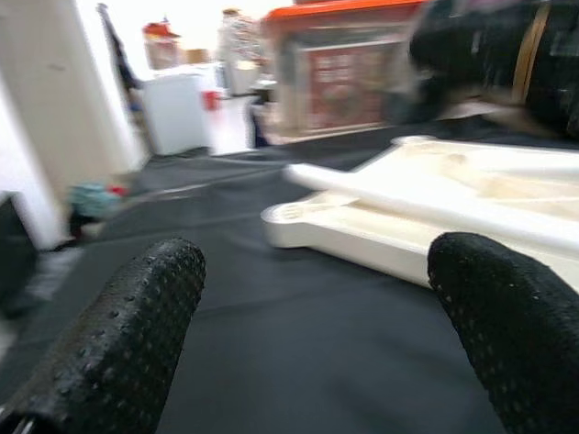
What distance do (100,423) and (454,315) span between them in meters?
0.077

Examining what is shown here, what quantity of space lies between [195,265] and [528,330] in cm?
7.4

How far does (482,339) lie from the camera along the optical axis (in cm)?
7.7

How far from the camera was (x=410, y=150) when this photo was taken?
0.563 meters

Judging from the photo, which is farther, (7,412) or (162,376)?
(162,376)

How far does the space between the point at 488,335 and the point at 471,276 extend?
1.3 cm

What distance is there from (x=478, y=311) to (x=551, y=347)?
0.018 metres

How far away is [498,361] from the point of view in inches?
2.84

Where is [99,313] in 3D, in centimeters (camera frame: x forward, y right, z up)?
(6.4, -3.3, -1.7)

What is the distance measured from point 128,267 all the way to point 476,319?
0.076 meters

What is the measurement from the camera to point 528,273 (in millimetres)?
71

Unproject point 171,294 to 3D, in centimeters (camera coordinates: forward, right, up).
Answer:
(7.8, -2.5, -1.6)

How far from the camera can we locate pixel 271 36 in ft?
2.720

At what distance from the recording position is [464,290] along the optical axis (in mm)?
84

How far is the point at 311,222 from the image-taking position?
41.3 centimetres

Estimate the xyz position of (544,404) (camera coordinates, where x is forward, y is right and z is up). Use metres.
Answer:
(0.061, 0.043, -0.032)

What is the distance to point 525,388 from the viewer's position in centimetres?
6.5

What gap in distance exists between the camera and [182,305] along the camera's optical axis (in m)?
0.083
